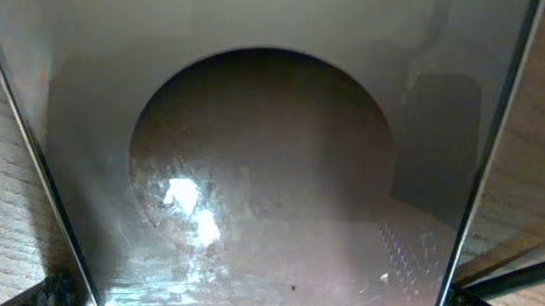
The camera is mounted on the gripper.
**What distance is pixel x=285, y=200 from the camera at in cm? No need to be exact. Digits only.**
7

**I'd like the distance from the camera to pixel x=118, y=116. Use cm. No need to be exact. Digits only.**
6

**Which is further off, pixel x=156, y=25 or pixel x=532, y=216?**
pixel x=532, y=216

